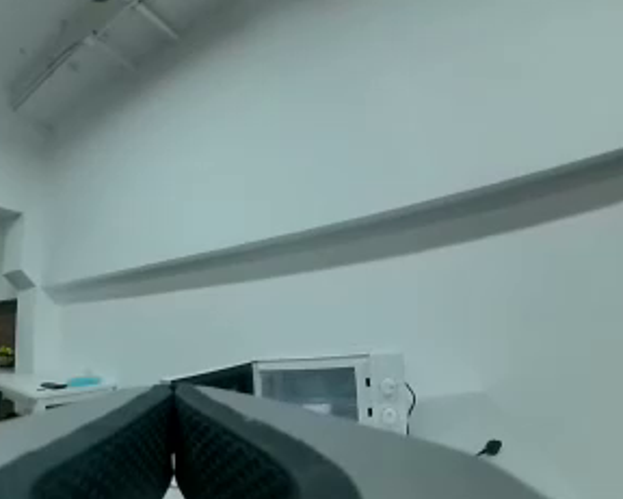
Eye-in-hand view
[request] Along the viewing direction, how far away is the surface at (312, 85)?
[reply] 142 centimeters.
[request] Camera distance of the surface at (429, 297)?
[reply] 132 centimeters.
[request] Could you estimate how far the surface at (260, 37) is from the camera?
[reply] 155 centimeters.
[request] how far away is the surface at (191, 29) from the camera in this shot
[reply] 173 centimeters.
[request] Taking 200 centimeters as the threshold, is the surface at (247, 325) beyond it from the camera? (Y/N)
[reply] N.
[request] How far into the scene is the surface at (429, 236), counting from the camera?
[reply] 136 centimeters.
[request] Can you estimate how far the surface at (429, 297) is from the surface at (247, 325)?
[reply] 78 centimeters.
